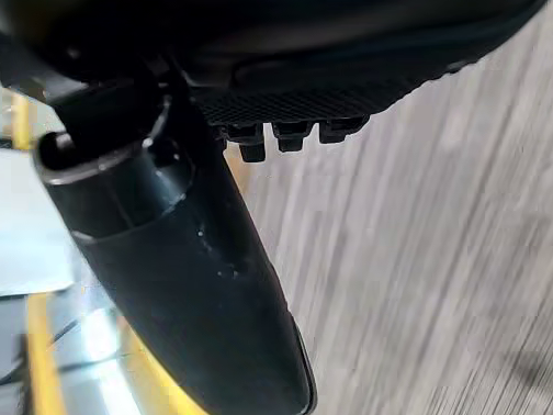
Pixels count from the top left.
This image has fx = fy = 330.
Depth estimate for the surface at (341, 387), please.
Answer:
about 783 millimeters
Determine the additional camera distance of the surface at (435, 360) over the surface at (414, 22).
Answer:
about 569 millimeters
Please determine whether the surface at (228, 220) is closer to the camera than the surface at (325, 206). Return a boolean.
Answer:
true
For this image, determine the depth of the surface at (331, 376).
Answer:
about 810 millimeters
